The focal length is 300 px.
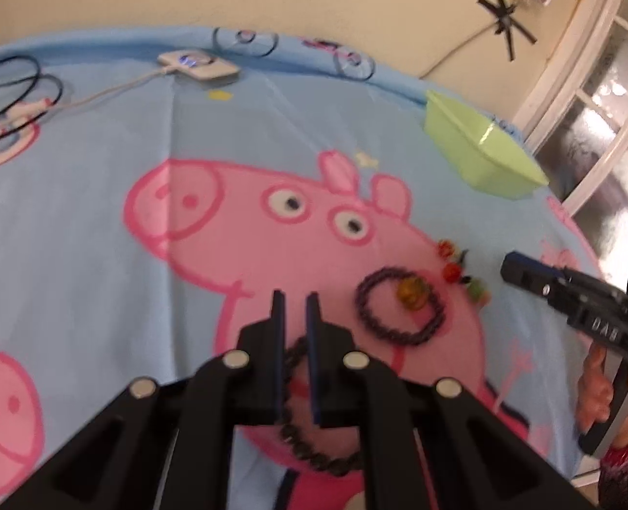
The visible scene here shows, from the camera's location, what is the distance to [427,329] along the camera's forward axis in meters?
0.170

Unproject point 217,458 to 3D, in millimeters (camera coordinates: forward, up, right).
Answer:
(46, -39, -17)

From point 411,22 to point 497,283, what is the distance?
410 mm

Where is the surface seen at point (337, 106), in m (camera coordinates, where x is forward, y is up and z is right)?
(0.315, 0.170, 0.029)

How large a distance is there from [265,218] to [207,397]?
0.131m

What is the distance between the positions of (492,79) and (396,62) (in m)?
0.268

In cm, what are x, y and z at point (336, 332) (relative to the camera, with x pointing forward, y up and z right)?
(9.6, -2.6, 0.8)

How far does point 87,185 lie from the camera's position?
14.4cm

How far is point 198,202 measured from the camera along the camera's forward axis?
0.169 m

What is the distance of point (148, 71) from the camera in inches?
9.43

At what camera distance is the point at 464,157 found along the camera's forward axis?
307mm

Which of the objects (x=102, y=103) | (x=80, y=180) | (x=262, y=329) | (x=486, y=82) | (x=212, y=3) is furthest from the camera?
(x=486, y=82)

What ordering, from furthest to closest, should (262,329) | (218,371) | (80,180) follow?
(80,180) > (262,329) > (218,371)

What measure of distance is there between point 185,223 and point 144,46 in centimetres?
27.2

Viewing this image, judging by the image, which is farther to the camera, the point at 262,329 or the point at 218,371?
the point at 262,329

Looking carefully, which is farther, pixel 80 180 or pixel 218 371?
pixel 80 180

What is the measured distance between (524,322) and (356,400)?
8.79 inches

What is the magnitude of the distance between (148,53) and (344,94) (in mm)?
250

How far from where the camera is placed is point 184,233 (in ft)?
0.503

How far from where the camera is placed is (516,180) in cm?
30.3

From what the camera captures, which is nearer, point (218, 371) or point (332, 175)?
point (218, 371)

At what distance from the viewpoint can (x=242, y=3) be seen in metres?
0.271

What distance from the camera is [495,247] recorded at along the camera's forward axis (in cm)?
25.9
